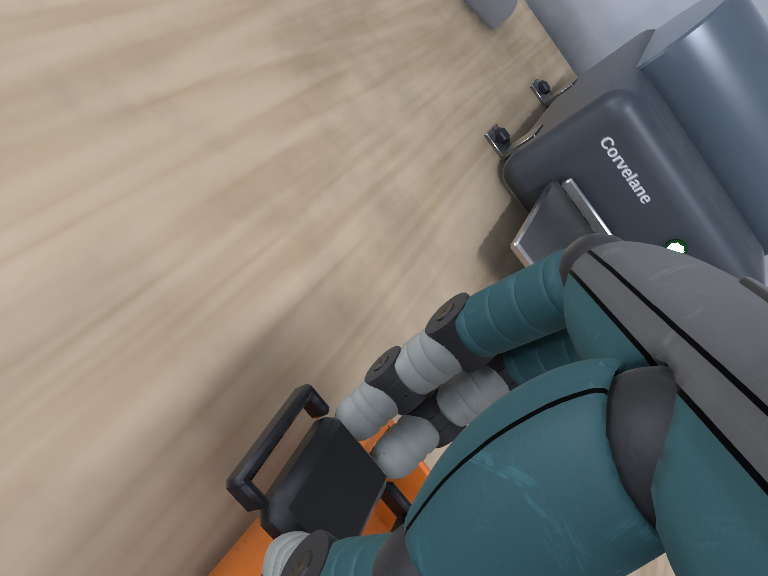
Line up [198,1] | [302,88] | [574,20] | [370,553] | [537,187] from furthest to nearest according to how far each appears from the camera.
[574,20]
[537,187]
[302,88]
[198,1]
[370,553]

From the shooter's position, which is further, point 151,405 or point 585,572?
point 151,405

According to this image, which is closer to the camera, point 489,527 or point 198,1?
point 489,527

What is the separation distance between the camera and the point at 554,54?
25.27 inches

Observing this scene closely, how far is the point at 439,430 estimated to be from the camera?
0.164 metres

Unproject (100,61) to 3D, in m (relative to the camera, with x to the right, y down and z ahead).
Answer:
(-0.110, -0.088, 0.256)

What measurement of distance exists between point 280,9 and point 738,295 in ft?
1.074

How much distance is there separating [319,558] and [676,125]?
0.406 m

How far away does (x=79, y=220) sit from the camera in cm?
22.2

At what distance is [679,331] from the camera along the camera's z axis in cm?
7.9

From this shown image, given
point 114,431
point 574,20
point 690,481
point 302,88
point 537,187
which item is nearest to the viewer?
point 690,481

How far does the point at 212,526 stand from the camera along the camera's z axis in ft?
0.689

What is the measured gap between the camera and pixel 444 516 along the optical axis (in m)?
0.083

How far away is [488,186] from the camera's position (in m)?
0.434

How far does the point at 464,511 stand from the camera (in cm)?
8.1

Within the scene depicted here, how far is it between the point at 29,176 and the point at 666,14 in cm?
59.7

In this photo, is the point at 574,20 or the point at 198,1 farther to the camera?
the point at 574,20

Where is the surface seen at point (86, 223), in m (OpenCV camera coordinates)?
(-0.101, -0.022, 0.224)

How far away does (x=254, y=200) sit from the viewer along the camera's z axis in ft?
0.926

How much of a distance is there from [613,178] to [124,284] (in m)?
0.303

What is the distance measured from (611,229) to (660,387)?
0.373 meters

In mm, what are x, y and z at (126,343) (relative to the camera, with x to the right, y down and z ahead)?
(-84, 18, 216)
